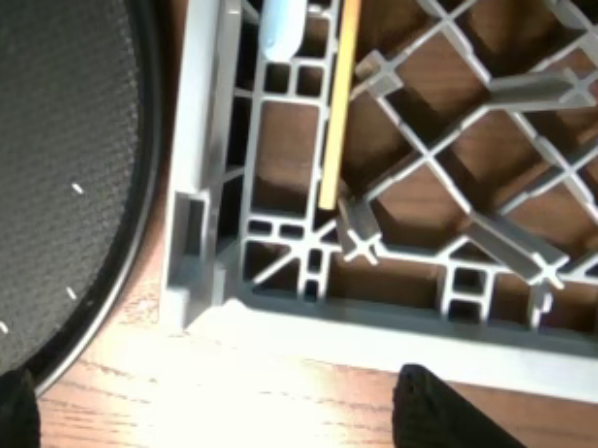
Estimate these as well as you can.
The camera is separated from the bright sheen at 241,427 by 30.4 centimetres.
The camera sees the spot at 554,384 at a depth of 26.3 centimetres.
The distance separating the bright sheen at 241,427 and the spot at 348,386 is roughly 5.5 centimetres.
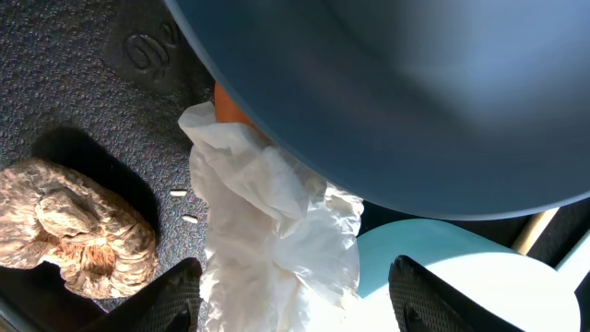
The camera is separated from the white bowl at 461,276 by 10.6 centimetres.
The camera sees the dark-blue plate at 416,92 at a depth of 12.3 centimetres.
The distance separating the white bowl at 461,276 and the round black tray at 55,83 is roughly 16.0 centimetres.
